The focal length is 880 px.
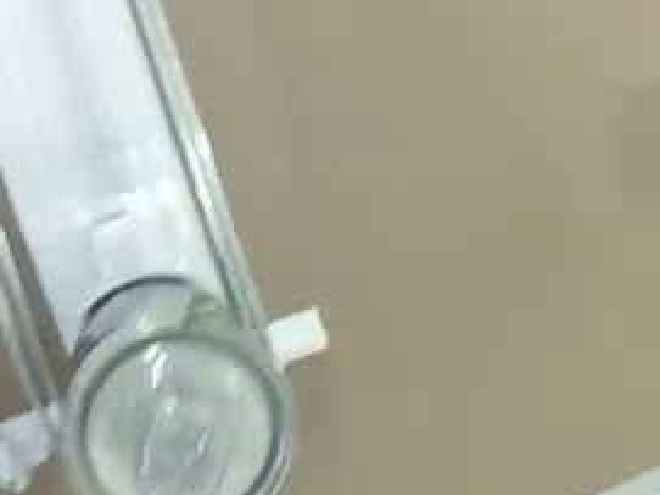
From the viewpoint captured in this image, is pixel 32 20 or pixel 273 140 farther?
pixel 273 140

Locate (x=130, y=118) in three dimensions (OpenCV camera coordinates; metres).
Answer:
(-0.075, -0.050, 0.330)

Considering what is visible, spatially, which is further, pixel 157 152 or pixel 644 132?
pixel 644 132

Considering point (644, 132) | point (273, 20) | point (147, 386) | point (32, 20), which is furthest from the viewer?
point (644, 132)

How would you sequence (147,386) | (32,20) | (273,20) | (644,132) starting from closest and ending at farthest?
(147,386) → (32,20) → (273,20) → (644,132)

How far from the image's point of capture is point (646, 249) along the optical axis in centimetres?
39.8

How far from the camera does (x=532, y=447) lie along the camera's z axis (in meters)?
0.392

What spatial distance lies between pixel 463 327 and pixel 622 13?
162 millimetres

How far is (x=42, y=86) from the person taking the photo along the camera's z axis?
0.320m

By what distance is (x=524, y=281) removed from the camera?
0.384m

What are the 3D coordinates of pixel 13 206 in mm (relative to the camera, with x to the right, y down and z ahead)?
(-120, -18, 323)

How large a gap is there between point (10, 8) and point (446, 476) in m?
0.268

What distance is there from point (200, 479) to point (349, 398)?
6.69 inches

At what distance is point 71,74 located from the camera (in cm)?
32.2

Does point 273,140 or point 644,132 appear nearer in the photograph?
point 273,140

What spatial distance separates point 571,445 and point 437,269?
108mm

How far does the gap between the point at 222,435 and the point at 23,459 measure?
0.164m

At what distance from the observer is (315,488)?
0.368 m

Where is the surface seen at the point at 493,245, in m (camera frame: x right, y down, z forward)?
(0.070, -0.002, 0.379)

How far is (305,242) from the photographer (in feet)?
1.176

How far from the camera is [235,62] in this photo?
0.345m

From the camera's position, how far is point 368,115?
1.182 ft
